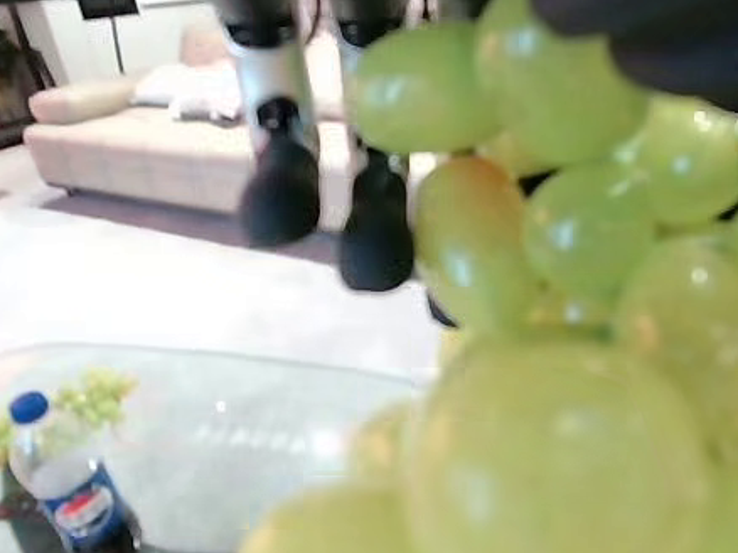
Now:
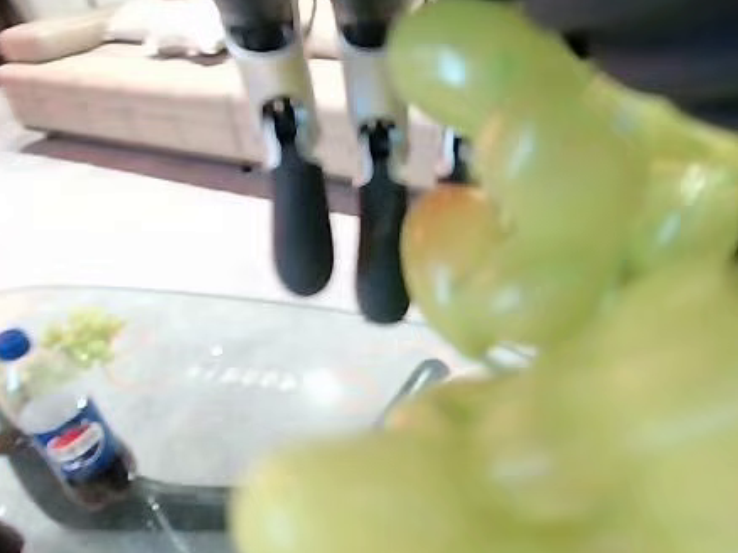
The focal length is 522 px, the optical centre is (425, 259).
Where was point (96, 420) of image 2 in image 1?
[106, 485]
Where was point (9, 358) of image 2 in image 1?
[25, 421]
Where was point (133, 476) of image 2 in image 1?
[139, 544]
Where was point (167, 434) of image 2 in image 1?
[173, 499]
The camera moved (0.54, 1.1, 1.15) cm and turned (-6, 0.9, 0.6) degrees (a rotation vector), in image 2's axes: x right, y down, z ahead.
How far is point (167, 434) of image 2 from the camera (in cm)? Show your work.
Match in image 1: (173, 499)
Lens distortion: small
With the camera's turn undone = (173, 499) rotated by (6, -0.9, -0.6) degrees = (176, 440)
Shift in x = 176 - 167 = 9 px, too small to triangulate
Depth ≈ 64.2 cm
